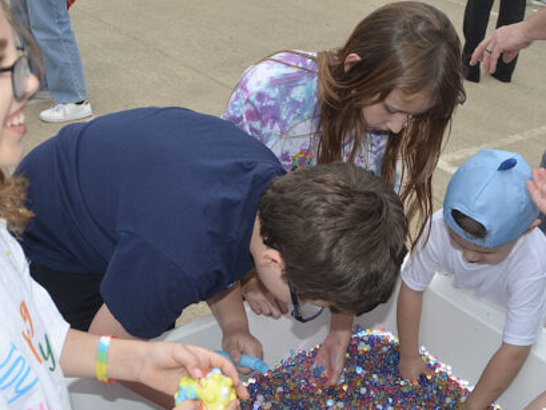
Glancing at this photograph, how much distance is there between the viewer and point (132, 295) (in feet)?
3.93

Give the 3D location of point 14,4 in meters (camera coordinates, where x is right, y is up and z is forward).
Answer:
(-1.34, 1.04, 3.29)

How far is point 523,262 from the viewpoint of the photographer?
67.6 inches

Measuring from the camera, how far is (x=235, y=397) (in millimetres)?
1126

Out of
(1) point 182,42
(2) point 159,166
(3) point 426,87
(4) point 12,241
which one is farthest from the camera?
(1) point 182,42

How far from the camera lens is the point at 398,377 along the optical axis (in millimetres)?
2028

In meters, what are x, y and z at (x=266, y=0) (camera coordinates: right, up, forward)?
(-0.06, 1.86, 5.86)

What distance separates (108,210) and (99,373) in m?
0.34

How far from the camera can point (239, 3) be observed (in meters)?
5.73

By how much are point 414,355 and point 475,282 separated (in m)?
0.30

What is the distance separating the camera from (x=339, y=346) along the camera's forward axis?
1939 millimetres

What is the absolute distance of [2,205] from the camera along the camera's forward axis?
1.05m

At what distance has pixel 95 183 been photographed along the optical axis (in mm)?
1364

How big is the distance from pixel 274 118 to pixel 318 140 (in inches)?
5.4

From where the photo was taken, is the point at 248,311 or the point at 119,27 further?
the point at 119,27

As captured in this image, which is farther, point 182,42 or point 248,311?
point 182,42

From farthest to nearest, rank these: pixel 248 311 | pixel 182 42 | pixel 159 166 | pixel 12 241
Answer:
pixel 182 42
pixel 248 311
pixel 159 166
pixel 12 241

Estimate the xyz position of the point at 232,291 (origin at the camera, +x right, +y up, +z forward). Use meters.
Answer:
(-0.11, -0.23, 1.69)

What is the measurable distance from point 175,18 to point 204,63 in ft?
3.55

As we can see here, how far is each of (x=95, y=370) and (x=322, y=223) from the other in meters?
0.50

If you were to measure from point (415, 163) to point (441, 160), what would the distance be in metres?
1.68

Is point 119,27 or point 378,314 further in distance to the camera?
point 119,27

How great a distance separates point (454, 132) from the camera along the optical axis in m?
3.73
